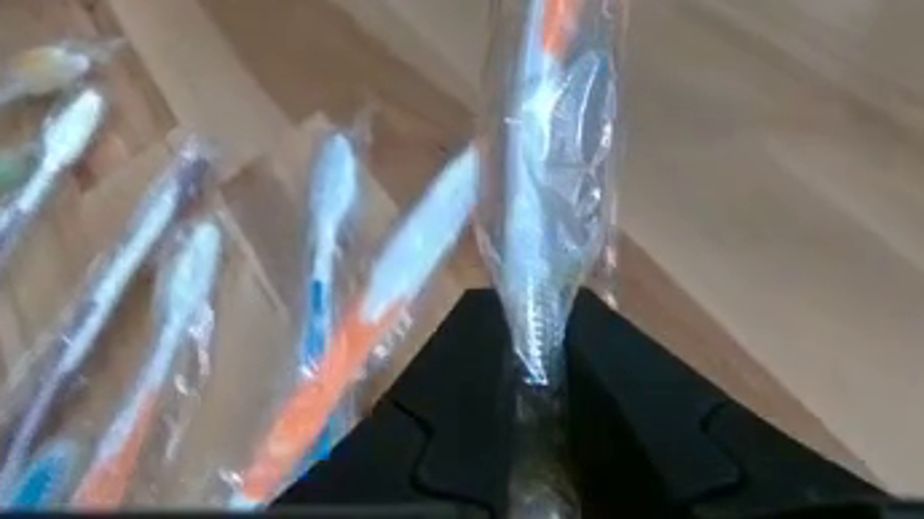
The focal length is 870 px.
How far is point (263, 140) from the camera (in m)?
0.301
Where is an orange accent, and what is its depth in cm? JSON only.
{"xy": [320, 394], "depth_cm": 21.8}
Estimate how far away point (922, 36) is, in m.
0.239
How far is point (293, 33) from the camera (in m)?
0.330
